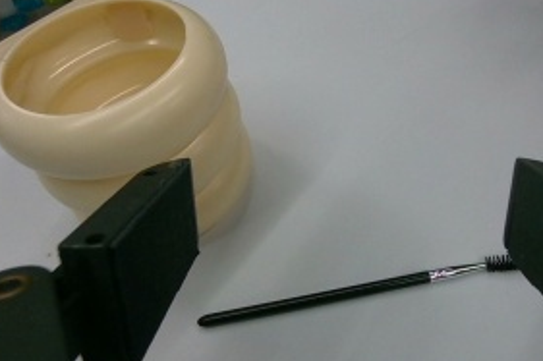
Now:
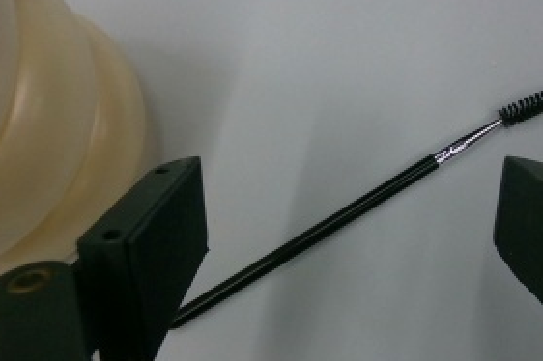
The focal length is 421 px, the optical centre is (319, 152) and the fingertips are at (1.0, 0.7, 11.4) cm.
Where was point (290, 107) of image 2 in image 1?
[342, 209]
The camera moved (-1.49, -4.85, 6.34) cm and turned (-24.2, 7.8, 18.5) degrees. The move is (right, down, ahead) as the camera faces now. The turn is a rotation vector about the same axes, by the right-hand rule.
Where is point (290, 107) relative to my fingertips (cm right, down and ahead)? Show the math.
Match in image 1: (342, 209)
Lens distortion: small
Without the rotation = (342, 209) rotated by (24.2, -7.8, -18.5) degrees = (272, 29)
Shift in y = 29 - 107 = -78 px
Pixels from centre = 29 - 152 = -123 px
Depth = (focal length · move down - pixels from centre · move ahead) / shift = (421 · (-4.85) - (-123) · 6.34) / (-78) = (-2041.85 - (-779.82)) / (-78) = -1262.03 / (-78) = 16.2 cm
Right of the camera = (x - centre x) · depth / focal length = (290 - 319) · 16.2 / 421 = -1.1 cm
Down from the camera = (y - centre y) · depth / focal length = (107 - 152) · 16.2 / 421 = -1.7 cm
From the fingertips = (right, down, depth) - fingertips = (-1.1, -1.7, 16.2) - (1.0, 0.7, 11.4) = (-2.1, -2.4, 4.8) cm
If I closed now, would that point be between the fingertips? no
